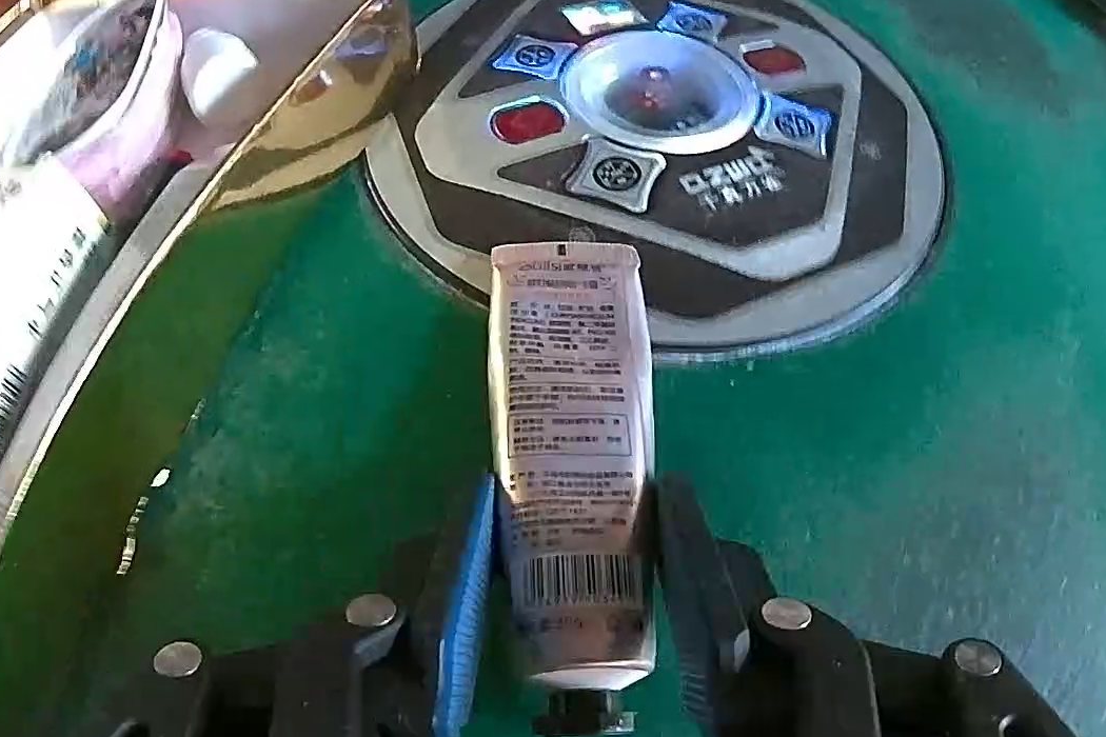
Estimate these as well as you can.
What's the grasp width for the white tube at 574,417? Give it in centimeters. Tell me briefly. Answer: A grasp on the white tube at 574,417 requires a jaw opening of about 2.9 cm.
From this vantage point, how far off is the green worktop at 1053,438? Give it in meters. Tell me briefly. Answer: Measured from the camera, the green worktop at 1053,438 is 0.133 m away.
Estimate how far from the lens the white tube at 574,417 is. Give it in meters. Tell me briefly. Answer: The distance between the lens and the white tube at 574,417 is 0.117 m.
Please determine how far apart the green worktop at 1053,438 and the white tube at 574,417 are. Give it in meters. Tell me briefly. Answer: Between the green worktop at 1053,438 and the white tube at 574,417, the distance is 0.128 m.
